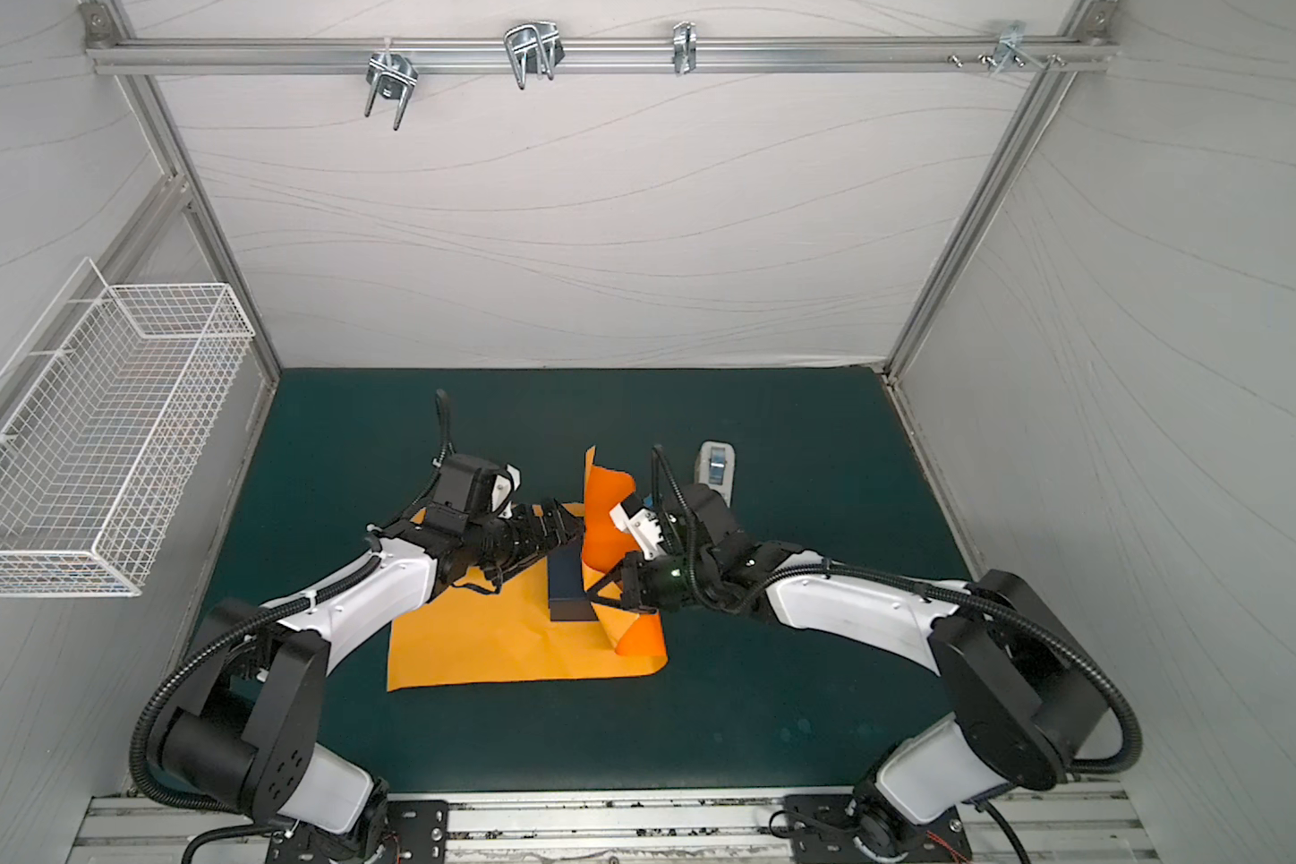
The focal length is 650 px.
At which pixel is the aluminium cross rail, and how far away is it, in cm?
(106, 55), 79.1 cm
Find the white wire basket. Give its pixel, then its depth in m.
(63, 477), 0.693 m
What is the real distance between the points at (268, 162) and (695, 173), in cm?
63.1
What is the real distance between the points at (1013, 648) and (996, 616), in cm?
8.6
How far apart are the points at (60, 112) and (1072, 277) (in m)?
1.265
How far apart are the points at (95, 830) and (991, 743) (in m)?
0.930
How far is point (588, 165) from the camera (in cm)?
96.3
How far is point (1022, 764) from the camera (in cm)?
46.2
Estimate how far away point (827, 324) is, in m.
1.211
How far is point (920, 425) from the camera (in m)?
1.227
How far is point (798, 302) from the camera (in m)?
1.176
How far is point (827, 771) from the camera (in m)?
0.820
